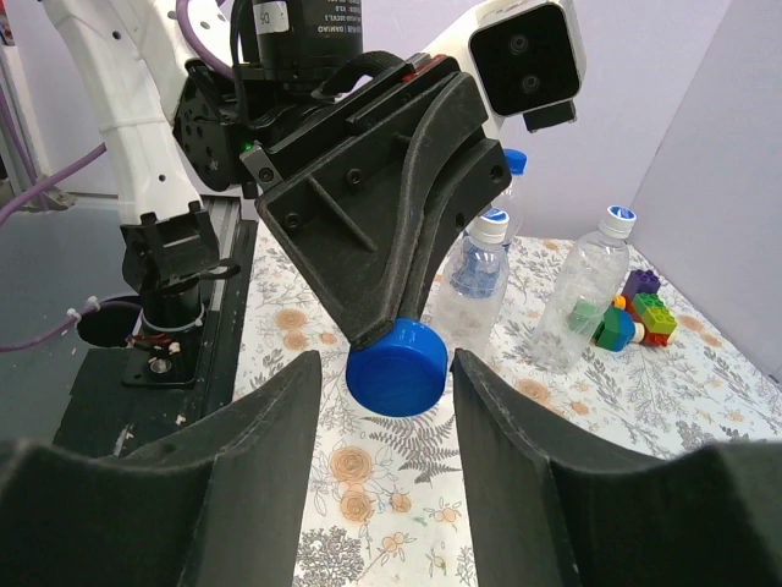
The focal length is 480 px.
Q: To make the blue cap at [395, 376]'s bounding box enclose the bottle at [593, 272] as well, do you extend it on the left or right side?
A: right
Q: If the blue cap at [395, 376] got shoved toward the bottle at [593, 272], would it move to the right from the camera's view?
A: yes
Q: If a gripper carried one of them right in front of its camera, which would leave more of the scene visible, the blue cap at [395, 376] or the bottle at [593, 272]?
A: the blue cap
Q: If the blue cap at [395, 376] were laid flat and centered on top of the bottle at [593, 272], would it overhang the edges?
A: no
